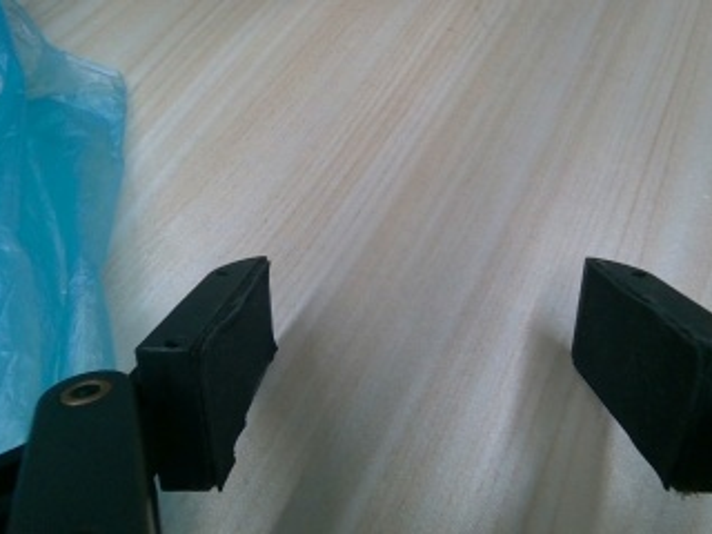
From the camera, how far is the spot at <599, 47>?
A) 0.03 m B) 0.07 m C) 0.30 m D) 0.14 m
D
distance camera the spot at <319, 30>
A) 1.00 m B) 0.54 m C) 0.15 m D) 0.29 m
C
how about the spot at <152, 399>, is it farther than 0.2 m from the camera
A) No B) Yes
A
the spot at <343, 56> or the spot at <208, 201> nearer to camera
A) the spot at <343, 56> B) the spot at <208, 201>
B
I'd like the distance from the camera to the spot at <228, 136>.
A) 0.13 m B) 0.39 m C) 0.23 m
A
